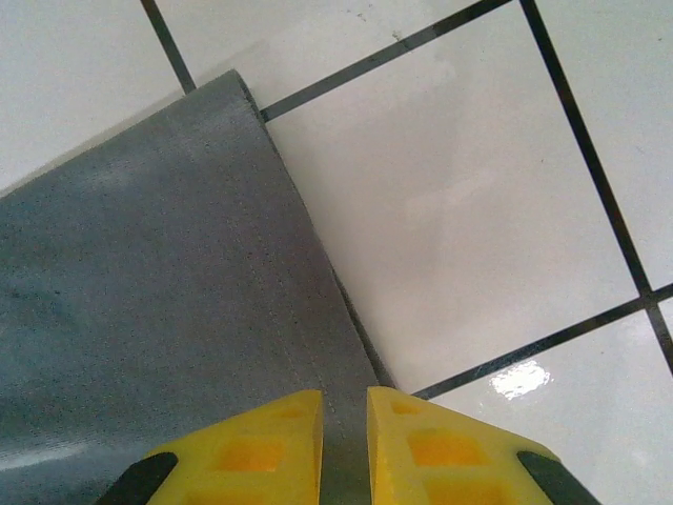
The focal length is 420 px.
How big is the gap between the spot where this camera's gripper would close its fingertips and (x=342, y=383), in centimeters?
3.6

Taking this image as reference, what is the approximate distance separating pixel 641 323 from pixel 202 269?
5.33 inches

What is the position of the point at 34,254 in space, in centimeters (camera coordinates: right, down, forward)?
(-9.4, -0.1, 12.7)

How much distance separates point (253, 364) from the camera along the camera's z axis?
0.423 ft

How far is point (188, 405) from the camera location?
0.13 metres

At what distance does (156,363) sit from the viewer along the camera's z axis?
0.13 meters

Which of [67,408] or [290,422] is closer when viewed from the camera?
[290,422]

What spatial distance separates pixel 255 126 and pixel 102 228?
5.6 cm

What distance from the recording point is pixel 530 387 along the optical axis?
0.13 metres

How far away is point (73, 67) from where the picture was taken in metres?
0.13

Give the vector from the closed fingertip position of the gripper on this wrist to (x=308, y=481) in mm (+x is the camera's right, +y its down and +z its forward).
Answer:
(-6, -2, -34)

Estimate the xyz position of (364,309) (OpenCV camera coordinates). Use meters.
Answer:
(0.009, 0.016, 0.130)

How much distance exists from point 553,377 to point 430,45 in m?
0.11

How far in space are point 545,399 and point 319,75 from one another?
0.12 m

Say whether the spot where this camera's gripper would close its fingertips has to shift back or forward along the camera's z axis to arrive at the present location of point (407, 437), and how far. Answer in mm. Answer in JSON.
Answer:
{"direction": "back", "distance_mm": 24}

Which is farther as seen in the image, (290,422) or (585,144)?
(585,144)

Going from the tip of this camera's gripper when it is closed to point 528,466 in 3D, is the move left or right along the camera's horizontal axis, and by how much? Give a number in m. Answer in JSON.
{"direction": "right", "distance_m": 0.025}

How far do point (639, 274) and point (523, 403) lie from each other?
0.174 feet

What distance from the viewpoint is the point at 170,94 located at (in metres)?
0.12

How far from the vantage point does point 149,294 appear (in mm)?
128

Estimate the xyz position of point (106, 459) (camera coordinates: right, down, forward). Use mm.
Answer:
(-76, 67, 137)

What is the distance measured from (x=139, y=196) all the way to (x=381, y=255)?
0.246 ft

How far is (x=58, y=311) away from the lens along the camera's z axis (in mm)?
130

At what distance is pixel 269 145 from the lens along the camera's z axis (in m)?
0.12
